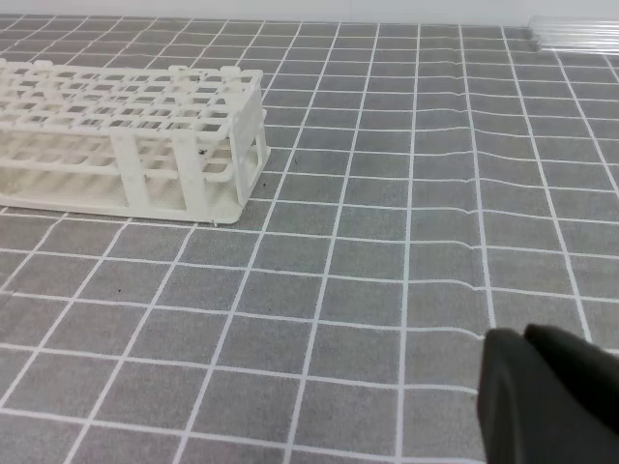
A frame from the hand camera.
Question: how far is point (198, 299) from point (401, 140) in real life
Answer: 23.0 centimetres.

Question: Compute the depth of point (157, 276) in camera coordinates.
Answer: 35.4 centimetres.

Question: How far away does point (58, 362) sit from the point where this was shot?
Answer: 30.5 centimetres.

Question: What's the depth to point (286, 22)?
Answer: 72.6 centimetres.

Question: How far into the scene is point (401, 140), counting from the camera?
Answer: 47.7 centimetres.

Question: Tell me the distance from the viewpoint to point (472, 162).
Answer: 44.5 centimetres.

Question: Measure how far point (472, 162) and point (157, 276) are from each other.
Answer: 24.8 centimetres.

